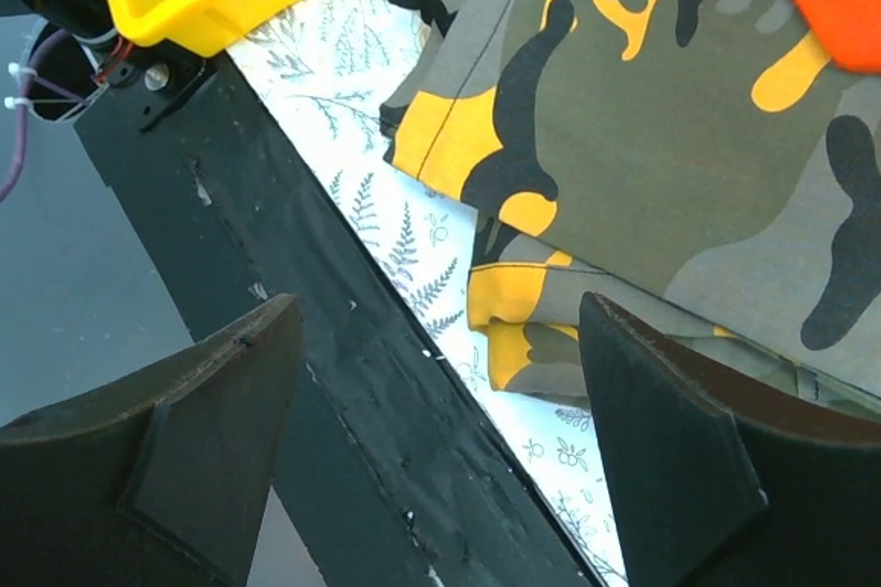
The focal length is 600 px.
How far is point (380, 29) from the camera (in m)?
0.360
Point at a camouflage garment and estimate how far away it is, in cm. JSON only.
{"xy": [666, 128], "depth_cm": 26.0}
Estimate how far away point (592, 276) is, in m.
0.264
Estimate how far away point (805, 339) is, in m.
0.228
